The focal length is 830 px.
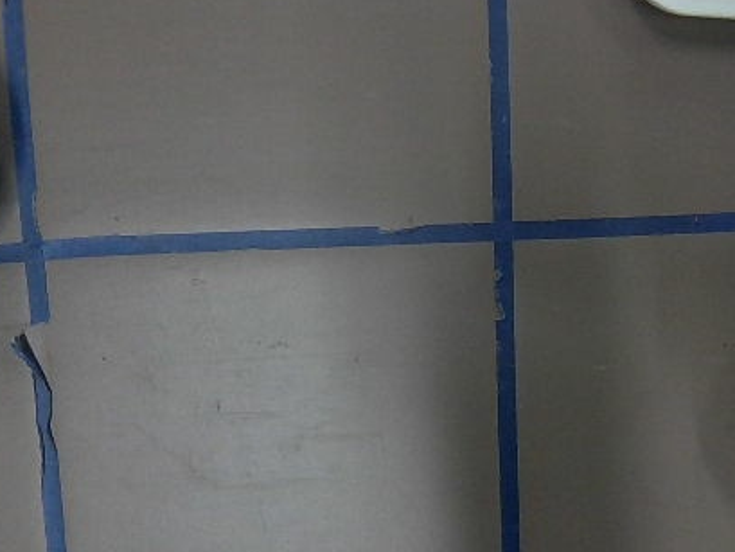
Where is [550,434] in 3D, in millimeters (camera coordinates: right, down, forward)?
(98, 85, 438)

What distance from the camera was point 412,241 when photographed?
0.43 metres

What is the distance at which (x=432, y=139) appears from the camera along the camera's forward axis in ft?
1.40

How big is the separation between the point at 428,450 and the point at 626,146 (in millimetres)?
190

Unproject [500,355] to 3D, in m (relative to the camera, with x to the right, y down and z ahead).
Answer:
(0.070, 0.042, 0.435)

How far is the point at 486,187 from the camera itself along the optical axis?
0.43m

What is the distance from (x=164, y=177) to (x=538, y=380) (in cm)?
22.0

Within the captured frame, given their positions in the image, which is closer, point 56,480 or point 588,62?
point 588,62

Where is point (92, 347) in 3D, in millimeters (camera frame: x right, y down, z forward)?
(-142, 37, 445)

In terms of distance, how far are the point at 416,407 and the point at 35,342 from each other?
20.0cm

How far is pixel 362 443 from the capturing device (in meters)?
0.44

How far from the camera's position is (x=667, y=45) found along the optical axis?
1.366ft

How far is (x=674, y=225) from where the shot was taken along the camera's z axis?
425mm

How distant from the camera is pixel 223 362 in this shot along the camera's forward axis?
0.44 m

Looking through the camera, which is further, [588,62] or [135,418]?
[135,418]

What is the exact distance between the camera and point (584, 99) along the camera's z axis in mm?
421

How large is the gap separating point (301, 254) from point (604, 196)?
160 mm

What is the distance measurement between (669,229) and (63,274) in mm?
314

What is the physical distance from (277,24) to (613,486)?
298 mm

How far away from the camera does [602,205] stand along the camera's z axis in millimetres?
426
